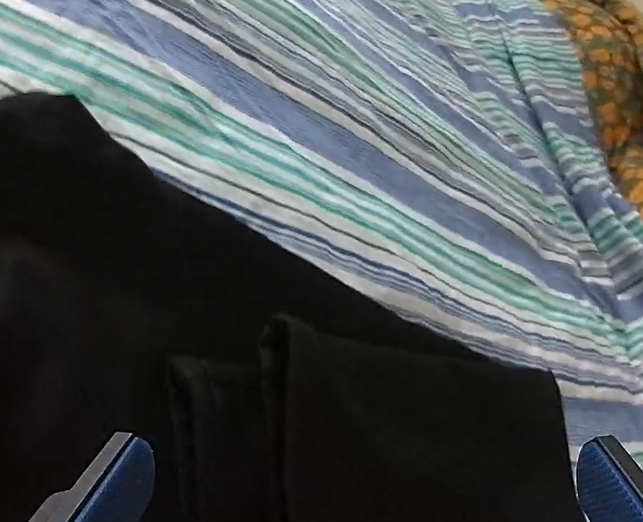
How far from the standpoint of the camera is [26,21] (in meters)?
0.236

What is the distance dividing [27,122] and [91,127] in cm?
3.0

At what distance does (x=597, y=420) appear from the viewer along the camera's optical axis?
0.458m

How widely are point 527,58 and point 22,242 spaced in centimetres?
103.8

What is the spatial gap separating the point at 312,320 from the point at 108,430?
125 mm

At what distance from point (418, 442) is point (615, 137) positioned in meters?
1.018

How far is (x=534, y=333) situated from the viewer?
0.457 meters

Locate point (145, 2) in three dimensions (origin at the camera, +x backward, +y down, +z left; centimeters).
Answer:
(-31.8, -18.4, 12.7)

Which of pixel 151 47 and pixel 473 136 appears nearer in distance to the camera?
pixel 151 47

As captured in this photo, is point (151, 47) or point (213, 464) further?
point (151, 47)

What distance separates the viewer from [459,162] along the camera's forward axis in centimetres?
56.1

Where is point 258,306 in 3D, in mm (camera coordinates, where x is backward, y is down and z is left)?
(-243, 21, 30)

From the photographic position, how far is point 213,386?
0.660 ft

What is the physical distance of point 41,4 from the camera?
0.817 feet

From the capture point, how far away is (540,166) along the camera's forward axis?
2.487 ft

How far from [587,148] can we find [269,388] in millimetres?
916

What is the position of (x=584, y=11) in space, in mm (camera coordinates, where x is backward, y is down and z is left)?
(-1087, -657, -658)

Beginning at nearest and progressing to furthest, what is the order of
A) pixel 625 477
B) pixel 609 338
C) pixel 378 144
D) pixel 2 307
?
pixel 625 477 < pixel 2 307 < pixel 378 144 < pixel 609 338

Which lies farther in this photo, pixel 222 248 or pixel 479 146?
pixel 479 146

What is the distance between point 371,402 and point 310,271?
0.072 m

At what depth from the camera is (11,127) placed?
0.589 feet

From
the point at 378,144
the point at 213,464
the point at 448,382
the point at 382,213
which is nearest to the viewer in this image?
the point at 213,464

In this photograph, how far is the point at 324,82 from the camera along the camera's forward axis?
1.418 ft
